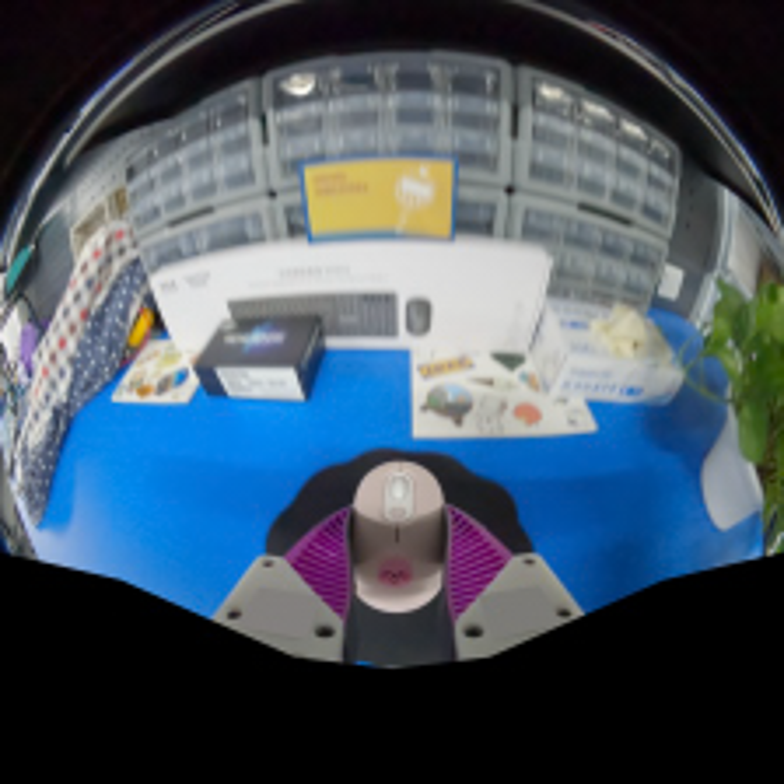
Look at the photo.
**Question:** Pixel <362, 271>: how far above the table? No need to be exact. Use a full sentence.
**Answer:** Relative to the table, the height of pixel <362, 271> is 11 cm.

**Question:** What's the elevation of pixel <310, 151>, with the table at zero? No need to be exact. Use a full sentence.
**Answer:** Measured up from the table, pixel <310, 151> is at 25 cm.

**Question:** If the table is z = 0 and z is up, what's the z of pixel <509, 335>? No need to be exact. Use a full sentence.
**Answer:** Measured up from the table, pixel <509, 335> is at 3 cm.

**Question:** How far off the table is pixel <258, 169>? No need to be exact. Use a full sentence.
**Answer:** Pixel <258, 169> is 24 cm above the table.

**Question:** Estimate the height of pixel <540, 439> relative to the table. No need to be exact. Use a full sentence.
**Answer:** Measured up from the table, pixel <540, 439> is at 0 cm.

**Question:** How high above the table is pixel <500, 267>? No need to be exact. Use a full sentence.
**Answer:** Relative to the table, the height of pixel <500, 267> is 12 cm.

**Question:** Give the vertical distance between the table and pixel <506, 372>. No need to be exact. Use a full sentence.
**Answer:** Measured up from the table, pixel <506, 372> is at 0 cm.

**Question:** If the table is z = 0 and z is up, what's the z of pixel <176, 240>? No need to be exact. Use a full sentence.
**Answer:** Measured up from the table, pixel <176, 240> is at 17 cm.

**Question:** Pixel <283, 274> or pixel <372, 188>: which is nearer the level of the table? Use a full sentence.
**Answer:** Of pixel <283, 274> and pixel <372, 188>, pixel <283, 274> is lower.

